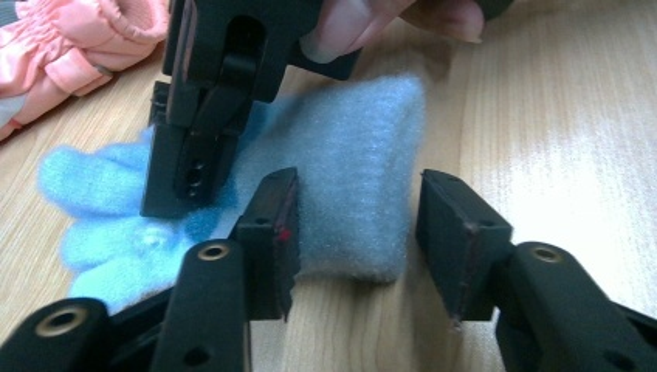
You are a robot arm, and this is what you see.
Compared with point x=611, y=68, is the pink gloves seen at x=73, y=42 closer to the camera? Answer: Nope
Along the viewing direction, how far away is point x=462, y=103? Answer: 13.1 cm
How far away does point x=426, y=250 sit from the point where this was shot? Answer: 9.1 cm
How far back from the lens is point x=34, y=206? Answer: 16.2 cm
How far is point x=217, y=158 from me, looking through this camera? Answer: 10.6 cm
Depth reading at point x=11, y=210? Answer: 16.5 cm
